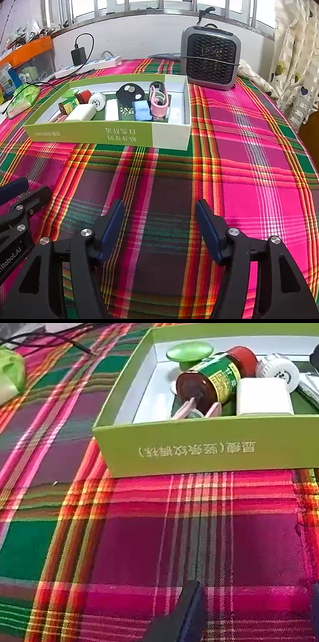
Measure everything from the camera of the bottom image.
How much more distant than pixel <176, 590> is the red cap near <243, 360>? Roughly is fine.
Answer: Around 69 millimeters deeper.
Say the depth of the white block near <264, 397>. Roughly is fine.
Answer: The depth is 174 millimeters.
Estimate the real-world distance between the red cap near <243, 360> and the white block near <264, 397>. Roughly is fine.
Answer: 41 millimeters or so.
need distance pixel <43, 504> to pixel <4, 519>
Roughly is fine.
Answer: Approximately 29 millimeters.
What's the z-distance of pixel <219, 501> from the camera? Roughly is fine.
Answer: It's 156 millimeters away.
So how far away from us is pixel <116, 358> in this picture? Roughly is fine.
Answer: 309 millimeters, roughly.
